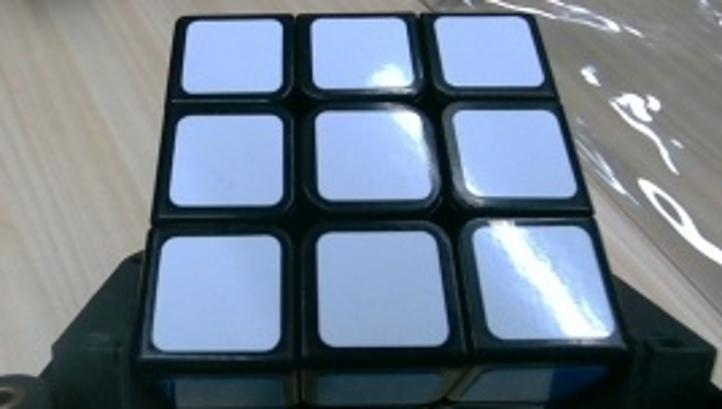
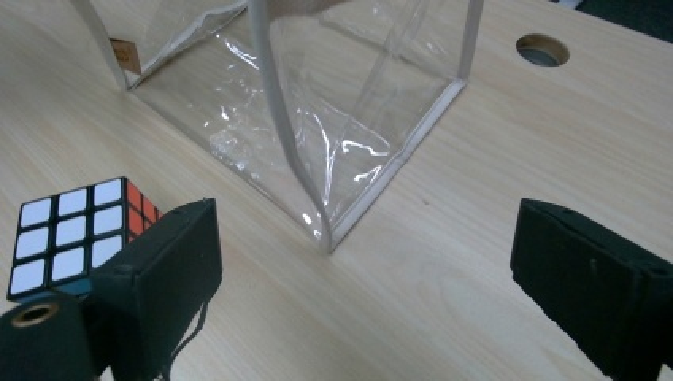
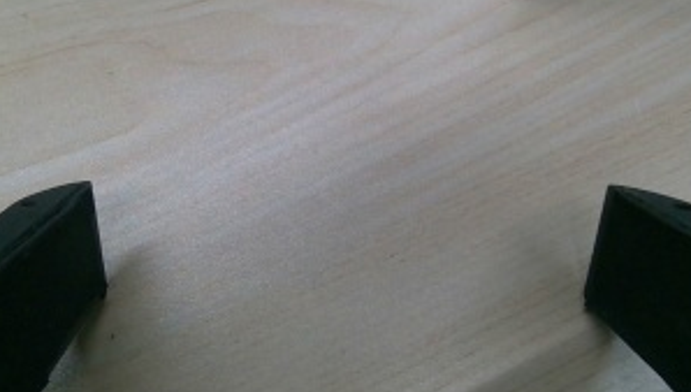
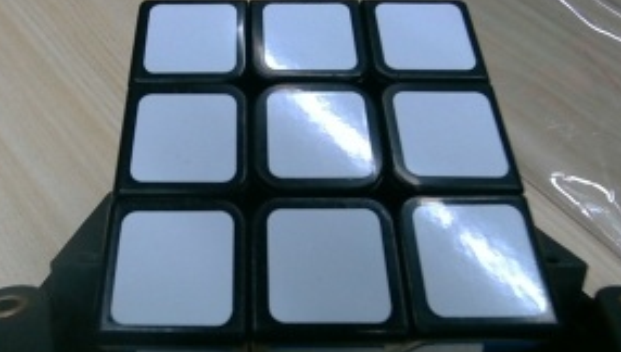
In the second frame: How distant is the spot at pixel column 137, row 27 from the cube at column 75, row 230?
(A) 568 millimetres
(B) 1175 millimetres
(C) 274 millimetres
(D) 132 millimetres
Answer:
(C)
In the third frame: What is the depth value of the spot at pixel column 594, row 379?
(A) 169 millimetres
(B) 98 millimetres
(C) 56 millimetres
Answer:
(B)
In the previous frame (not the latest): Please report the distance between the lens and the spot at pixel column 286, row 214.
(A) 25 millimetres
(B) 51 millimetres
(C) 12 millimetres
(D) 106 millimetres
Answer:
(D)
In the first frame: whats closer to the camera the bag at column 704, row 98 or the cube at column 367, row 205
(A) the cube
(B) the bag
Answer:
(A)
